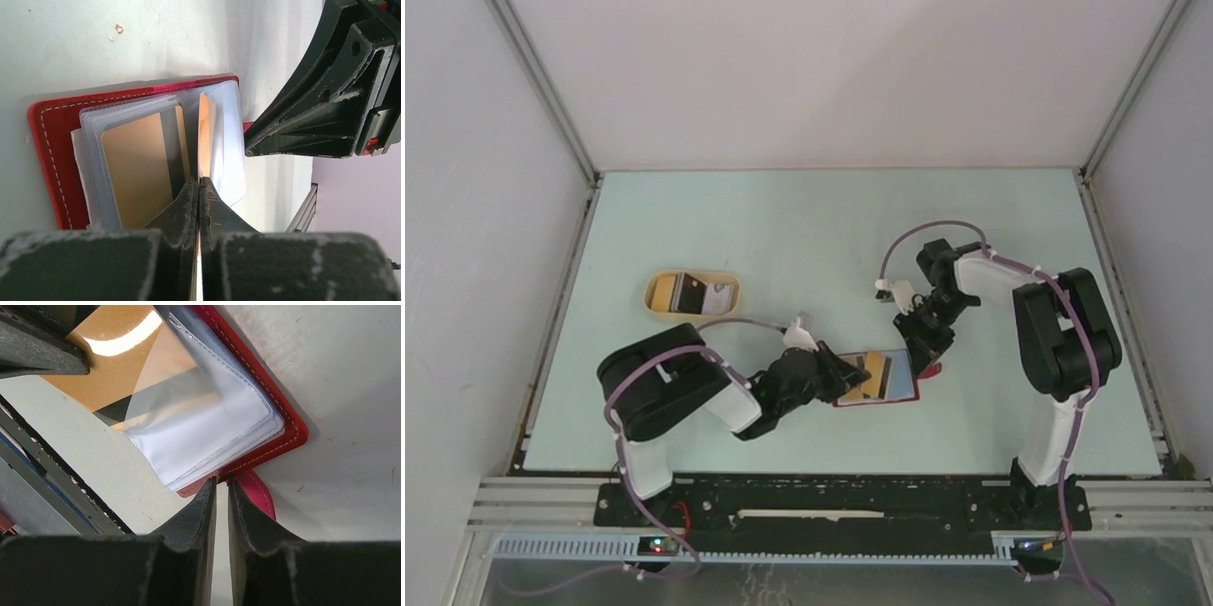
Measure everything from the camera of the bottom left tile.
What advance is still needed to bring the fingertips level with the golden-brown card seen at x=110, y=356? I need it in cm.
2.4 centimetres forward.
For alignment with the golden-brown card seen at x=110, y=356, what lateral step should the arm take? I need it in cm.
4.7 centimetres left, roughly.
